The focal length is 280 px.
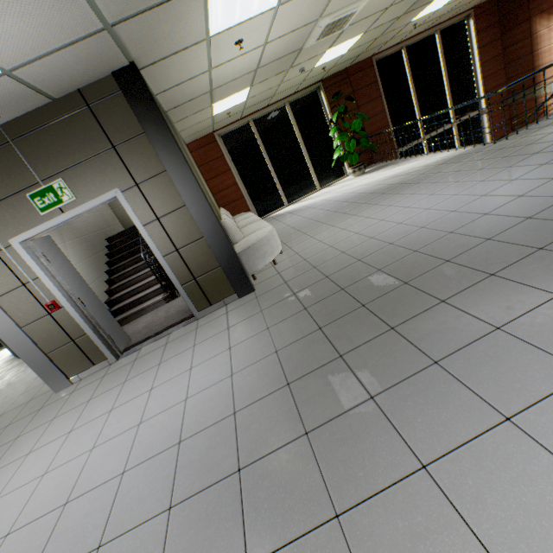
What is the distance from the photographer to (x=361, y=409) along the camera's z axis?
71.8 inches

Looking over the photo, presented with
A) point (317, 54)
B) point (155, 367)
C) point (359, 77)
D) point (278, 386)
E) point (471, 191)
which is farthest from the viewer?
point (359, 77)

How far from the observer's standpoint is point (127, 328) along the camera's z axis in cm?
559

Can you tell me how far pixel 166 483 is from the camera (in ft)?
6.46

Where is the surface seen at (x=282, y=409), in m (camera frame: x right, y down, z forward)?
(0.05, 1.01, 2.10)

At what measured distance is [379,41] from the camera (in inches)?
318

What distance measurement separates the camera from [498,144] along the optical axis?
572 cm

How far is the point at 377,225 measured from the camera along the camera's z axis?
466cm

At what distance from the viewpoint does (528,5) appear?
9.04m

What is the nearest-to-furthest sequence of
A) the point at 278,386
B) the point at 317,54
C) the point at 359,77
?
the point at 278,386, the point at 317,54, the point at 359,77

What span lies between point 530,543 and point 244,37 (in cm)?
550

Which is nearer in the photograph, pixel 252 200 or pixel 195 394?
pixel 195 394

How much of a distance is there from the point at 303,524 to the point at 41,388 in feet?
17.6

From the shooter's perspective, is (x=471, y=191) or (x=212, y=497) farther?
(x=471, y=191)

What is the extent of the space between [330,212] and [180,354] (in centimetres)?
480

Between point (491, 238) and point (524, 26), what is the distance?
1206 centimetres

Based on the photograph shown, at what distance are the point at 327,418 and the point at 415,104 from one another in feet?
40.2

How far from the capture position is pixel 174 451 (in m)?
2.20

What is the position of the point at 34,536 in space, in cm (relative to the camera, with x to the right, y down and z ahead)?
(-181, 194, 206)

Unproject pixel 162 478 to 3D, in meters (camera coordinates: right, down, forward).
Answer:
(-0.83, 1.48, 2.02)

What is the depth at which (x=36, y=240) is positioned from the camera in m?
3.92

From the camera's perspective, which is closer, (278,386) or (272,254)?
(278,386)

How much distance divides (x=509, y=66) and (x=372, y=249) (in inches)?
483
